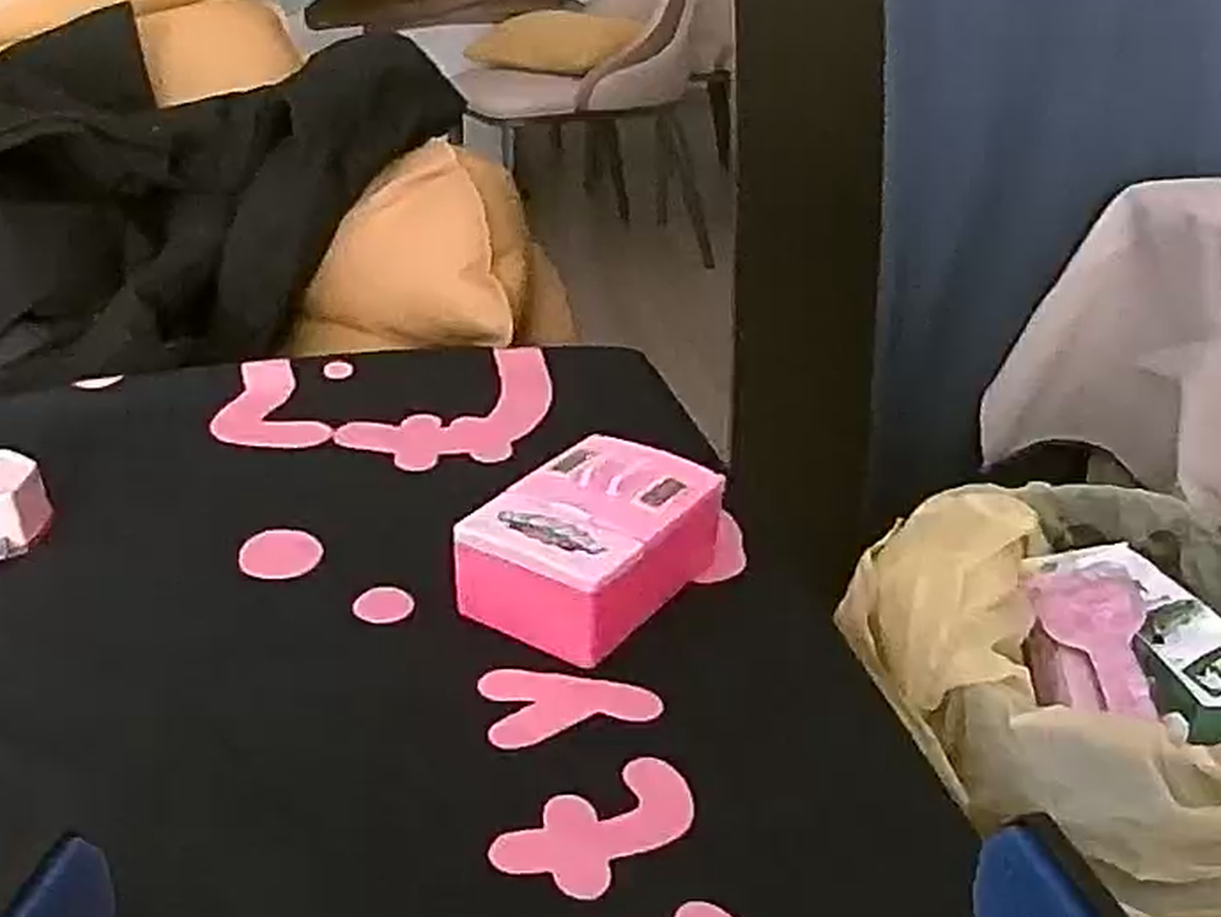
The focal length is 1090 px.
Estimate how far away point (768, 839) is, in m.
0.362
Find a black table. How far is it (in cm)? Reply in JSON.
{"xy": [197, 795], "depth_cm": 37.6}
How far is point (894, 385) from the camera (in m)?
0.680
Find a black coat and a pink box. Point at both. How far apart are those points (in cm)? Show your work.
Black coat: at (91, 229), depth ≈ 78.8 cm
Pink box: at (590, 539), depth ≈ 44.4 cm
Difference across the image ≈ 45.1 cm
Depth difference = 78.8 − 44.4 = 34.4 cm
Straight-line distance = √(difference across the image² + depth difference²) = √(45.1² + 34.4²) = 56.7 cm
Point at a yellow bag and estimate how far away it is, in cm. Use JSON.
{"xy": [1135, 724], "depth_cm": 36.4}
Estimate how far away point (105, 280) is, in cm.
78.5
